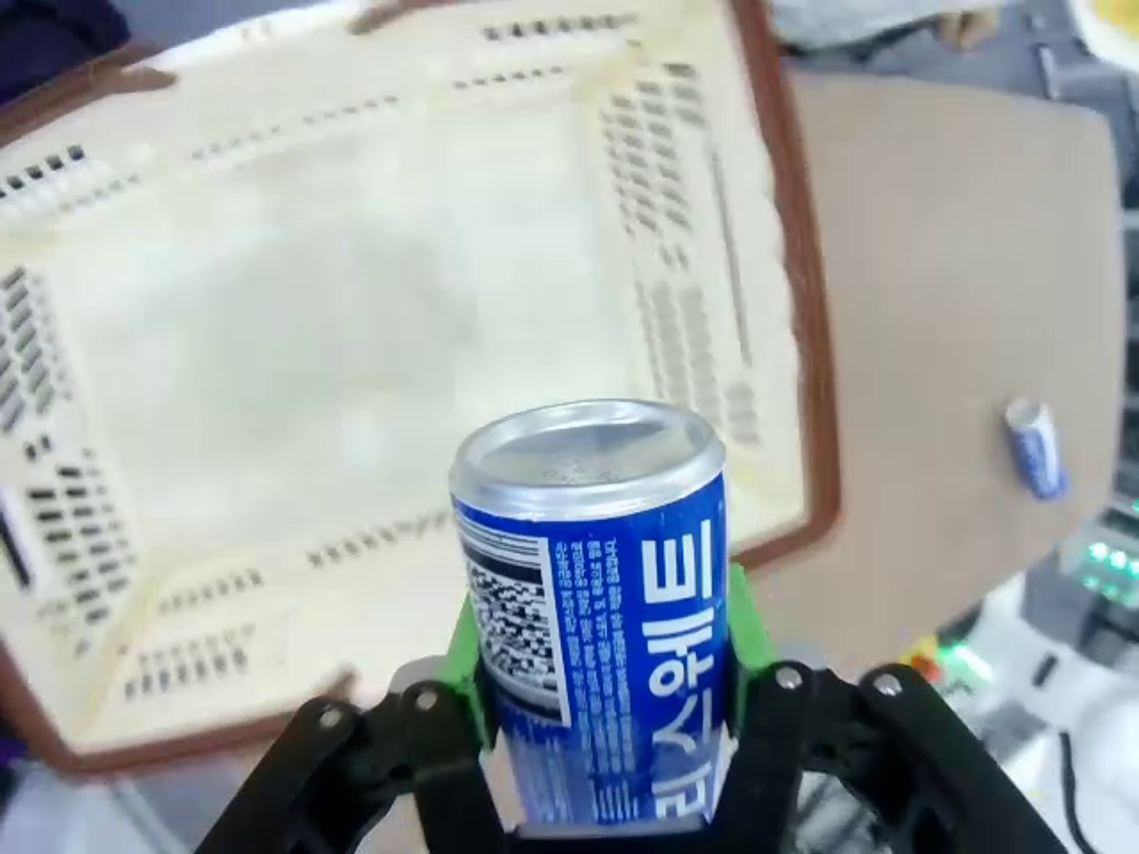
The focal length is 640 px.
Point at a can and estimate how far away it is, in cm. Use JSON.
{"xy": [591, 520], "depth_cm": 9.7}
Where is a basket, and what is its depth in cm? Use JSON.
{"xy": [314, 241], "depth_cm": 36.2}
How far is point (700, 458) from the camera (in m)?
0.105
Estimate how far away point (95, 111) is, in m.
0.165
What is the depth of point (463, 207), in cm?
38.5
